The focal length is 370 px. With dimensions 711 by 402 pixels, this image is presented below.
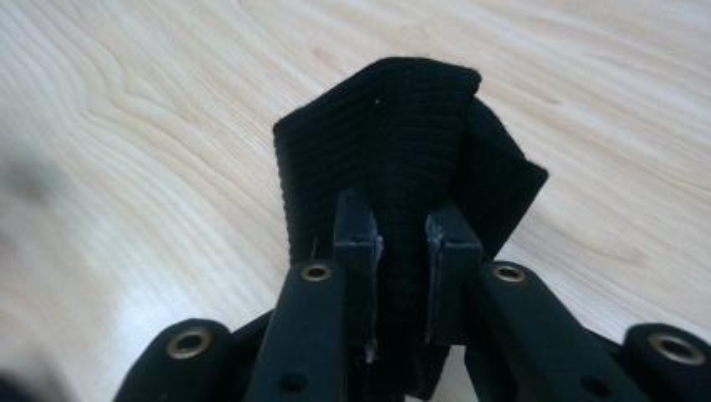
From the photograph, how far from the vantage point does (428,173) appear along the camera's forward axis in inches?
3.42

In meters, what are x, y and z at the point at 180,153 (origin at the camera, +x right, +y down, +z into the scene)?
(-0.102, -0.028, 0.211)

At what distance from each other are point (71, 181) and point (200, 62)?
4.30 inches

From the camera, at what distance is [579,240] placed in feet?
0.555

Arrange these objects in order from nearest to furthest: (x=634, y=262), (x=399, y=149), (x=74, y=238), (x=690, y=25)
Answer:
(x=399, y=149), (x=634, y=262), (x=74, y=238), (x=690, y=25)

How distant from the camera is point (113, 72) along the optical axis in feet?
0.822

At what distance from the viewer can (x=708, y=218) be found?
170 mm

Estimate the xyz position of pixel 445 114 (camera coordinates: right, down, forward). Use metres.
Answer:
(0.022, -0.021, 0.087)

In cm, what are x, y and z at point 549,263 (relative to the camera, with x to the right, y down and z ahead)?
(8.8, 2.9, 16.5)

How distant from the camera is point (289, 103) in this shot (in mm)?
224

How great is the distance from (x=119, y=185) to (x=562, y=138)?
0.247 metres

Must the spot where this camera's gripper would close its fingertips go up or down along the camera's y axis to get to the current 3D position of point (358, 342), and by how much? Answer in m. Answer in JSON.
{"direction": "down", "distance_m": 0.025}

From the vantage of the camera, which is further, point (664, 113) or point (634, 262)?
point (664, 113)

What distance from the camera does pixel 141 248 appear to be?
183 millimetres

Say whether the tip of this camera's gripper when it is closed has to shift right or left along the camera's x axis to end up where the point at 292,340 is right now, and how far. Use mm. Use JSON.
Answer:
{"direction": "left", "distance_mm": 18}

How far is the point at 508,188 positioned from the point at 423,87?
0.034m

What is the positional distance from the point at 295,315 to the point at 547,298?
1.73 inches

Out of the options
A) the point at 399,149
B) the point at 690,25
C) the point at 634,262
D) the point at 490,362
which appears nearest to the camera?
the point at 490,362

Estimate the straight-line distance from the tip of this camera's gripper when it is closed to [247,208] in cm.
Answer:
10.1

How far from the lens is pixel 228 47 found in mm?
254

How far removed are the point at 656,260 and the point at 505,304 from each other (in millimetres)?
149

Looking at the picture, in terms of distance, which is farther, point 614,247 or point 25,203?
point 25,203

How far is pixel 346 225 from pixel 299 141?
1.33 inches

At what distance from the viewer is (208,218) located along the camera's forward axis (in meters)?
0.189

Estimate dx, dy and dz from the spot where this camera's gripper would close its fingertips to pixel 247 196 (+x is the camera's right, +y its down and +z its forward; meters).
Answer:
(-0.066, -0.009, 0.081)

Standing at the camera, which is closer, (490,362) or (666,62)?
(490,362)

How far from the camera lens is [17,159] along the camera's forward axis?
0.716 ft
